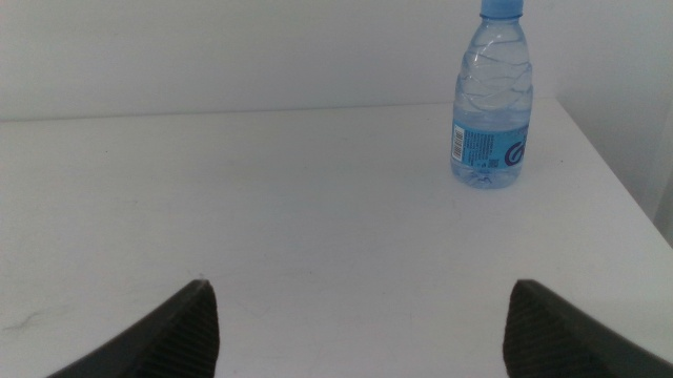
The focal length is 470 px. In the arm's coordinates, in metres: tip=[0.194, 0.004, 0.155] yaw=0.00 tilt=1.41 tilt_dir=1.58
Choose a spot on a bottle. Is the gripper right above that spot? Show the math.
Bottle: pixel (494, 83)
Going straight down, the gripper lands: below the image
Gap right in the image ~ 0.122 m
Gap up in the image ~ 0.299 m
Image right, in the arm's axes = (cos(yaw), sin(yaw)) = (cos(0.00), sin(0.00)) = (1.000, 0.000)
Image up, in the arm's axes = (-sin(yaw), cos(yaw)) = (0.000, 1.000)
Move = gap right * image right + gap up * image up = 0.122 * (1.000, 0.000) + 0.299 * (0.000, 1.000) = (0.122, 0.299) m
Goal = tip + move = (0.194, 0.004) + (0.122, 0.299) = (0.316, 0.303) m
Length of the move = sqrt(0.122**2 + 0.299**2) = 0.323 m
Lined up (within 0.02 m)? 0.323 >= 0.02, so no
